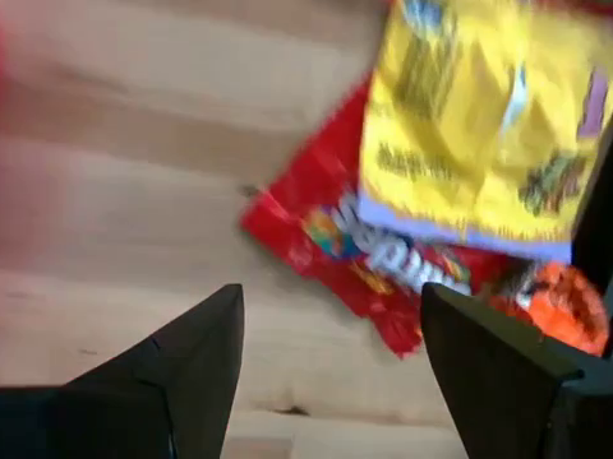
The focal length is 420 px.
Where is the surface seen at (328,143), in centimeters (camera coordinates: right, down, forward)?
(0.7, -2.7, 13.0)

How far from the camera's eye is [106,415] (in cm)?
4.3

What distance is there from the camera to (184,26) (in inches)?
4.68

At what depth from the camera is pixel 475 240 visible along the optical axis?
134 millimetres

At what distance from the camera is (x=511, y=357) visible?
0.226 feet

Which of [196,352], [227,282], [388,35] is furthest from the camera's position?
[227,282]

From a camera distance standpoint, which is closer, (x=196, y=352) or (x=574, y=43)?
(x=196, y=352)

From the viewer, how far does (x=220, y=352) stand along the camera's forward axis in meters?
0.081

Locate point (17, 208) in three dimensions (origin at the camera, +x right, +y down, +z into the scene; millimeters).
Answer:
(-90, -7, 127)

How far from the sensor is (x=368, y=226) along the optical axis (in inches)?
5.12

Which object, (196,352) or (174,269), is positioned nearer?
(196,352)

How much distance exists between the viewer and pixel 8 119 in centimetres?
12.0

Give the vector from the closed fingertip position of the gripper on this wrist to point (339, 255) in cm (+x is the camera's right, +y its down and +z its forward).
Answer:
(0.2, -1.0, 2.6)

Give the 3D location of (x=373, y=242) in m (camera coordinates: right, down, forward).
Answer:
(0.021, 0.004, 0.131)

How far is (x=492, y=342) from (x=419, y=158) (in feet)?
0.227

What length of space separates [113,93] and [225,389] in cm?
9.1

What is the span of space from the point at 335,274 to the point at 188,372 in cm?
8.1

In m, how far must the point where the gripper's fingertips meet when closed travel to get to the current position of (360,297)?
0.037

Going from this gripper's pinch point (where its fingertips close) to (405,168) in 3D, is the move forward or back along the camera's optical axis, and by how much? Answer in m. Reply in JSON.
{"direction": "forward", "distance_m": 0.020}

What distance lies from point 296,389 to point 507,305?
8.1 centimetres

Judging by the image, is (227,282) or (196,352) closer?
(196,352)

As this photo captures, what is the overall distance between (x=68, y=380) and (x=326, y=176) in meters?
0.116

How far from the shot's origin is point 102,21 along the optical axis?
11.6 cm

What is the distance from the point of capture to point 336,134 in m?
0.129

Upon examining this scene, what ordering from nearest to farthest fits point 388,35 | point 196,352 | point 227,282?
point 196,352
point 388,35
point 227,282

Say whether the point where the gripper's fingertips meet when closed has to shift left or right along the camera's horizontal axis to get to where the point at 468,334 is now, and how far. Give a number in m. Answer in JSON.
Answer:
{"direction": "right", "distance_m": 0.023}

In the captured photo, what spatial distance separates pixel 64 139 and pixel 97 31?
3.3 centimetres
